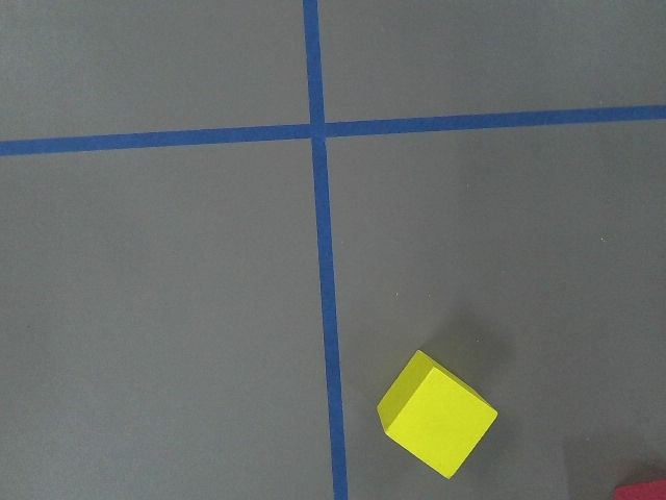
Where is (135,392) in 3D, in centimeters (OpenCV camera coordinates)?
(-13.6, 9.7, 33.4)

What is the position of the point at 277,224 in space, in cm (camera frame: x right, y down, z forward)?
(-3.8, -1.9, 33.2)

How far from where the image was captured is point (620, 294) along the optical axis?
1.110ft

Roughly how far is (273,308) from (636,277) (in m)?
0.26

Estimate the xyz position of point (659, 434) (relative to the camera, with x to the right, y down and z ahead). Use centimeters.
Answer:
(23.2, 13.0, 34.1)

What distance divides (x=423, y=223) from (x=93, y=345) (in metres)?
0.24

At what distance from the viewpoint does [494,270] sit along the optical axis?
13.23 inches

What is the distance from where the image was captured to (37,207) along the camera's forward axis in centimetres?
32.9

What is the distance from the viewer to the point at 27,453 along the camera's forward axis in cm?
33.4

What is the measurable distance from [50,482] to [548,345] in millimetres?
361

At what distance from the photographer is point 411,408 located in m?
0.29

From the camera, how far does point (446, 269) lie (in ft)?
1.10

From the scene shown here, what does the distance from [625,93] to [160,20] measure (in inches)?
12.79

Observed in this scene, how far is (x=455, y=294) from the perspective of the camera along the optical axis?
336 millimetres

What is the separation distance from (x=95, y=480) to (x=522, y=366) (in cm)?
30.9

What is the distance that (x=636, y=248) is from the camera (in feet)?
1.11

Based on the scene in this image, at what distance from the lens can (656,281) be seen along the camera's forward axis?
1.111 ft

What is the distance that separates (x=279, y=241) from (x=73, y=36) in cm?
19.7
